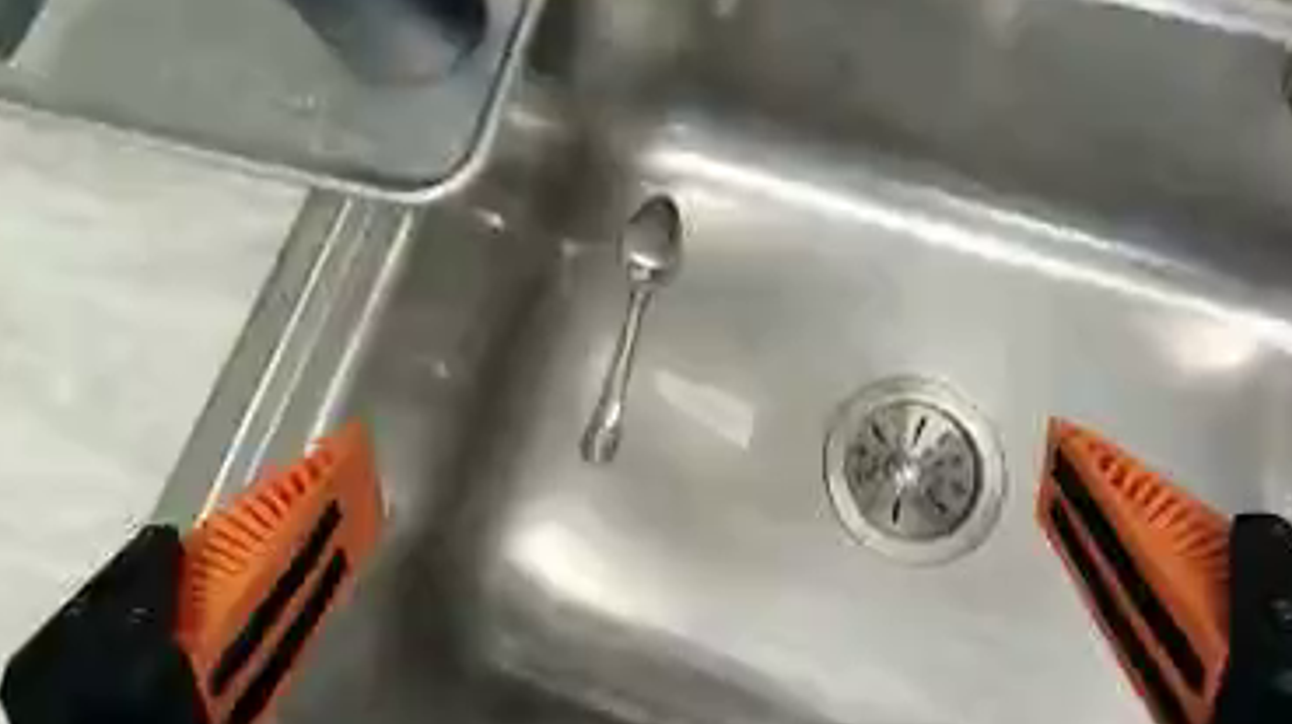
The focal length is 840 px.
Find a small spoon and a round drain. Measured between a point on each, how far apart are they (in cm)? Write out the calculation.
Small spoon: at (638, 285), depth ≈ 54.4 cm
Round drain: at (915, 470), depth ≈ 52.5 cm
Difference in the image plane ≈ 21.0 cm
Depth difference = 54.4 − 52.5 = 1.9 cm
Total distance = √(difference in the image plane² + depth difference²) = √(21.0² + 1.9²) = 21.1 cm
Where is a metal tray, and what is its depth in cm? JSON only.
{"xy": [183, 19], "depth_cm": 36.0}
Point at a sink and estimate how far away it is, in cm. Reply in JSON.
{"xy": [1052, 344], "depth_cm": 54.2}
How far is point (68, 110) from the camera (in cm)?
33.7
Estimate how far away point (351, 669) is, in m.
0.336
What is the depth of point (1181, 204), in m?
0.500
